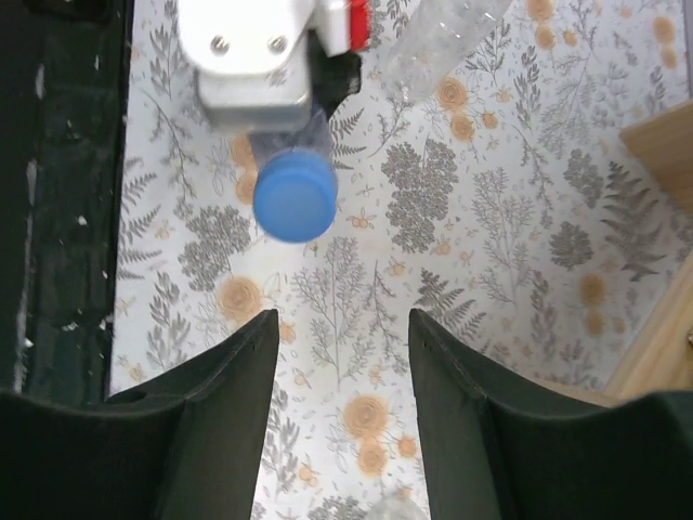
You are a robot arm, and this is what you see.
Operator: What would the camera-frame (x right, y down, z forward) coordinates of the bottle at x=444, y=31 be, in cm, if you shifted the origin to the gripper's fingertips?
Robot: (8.3, -21.4, 20.4)
